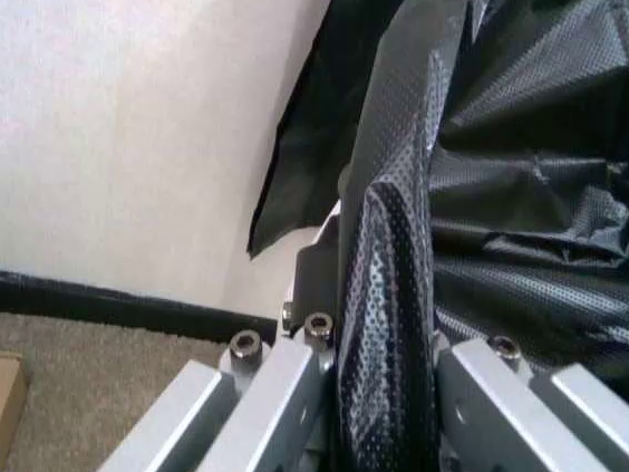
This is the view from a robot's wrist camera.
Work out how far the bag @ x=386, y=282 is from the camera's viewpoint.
roughly 84mm
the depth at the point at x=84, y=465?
roughly 380mm
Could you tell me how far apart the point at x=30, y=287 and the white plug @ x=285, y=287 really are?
no white plug in this image
